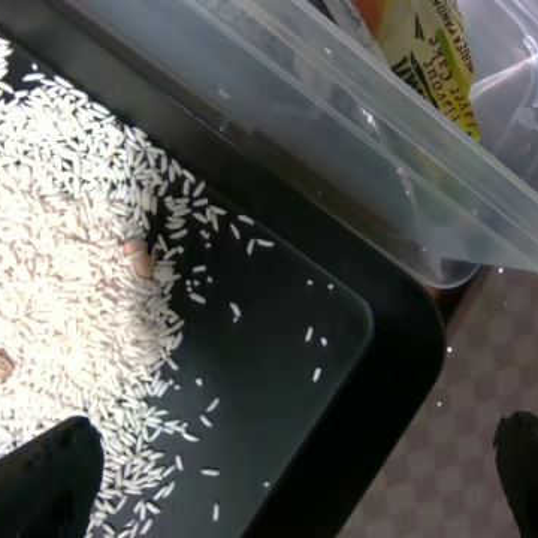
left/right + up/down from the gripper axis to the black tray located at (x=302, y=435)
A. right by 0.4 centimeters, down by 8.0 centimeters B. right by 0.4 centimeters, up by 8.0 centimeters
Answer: A.
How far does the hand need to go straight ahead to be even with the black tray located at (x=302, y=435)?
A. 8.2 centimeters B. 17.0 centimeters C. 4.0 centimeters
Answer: A.
